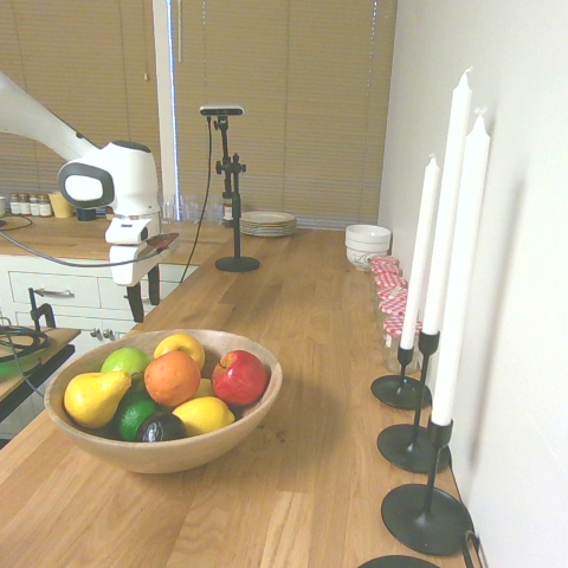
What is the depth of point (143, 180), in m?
0.865
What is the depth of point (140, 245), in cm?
87.6
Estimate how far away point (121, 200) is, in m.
0.872
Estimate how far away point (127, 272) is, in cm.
85.9
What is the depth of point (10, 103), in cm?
83.6
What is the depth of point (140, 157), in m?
0.853
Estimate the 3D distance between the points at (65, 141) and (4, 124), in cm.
10.8
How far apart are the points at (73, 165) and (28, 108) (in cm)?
15.3
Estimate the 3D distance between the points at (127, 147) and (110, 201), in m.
0.106
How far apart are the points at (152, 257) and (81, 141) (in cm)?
27.3
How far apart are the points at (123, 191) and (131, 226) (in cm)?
6.6
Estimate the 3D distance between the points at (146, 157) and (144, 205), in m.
0.087
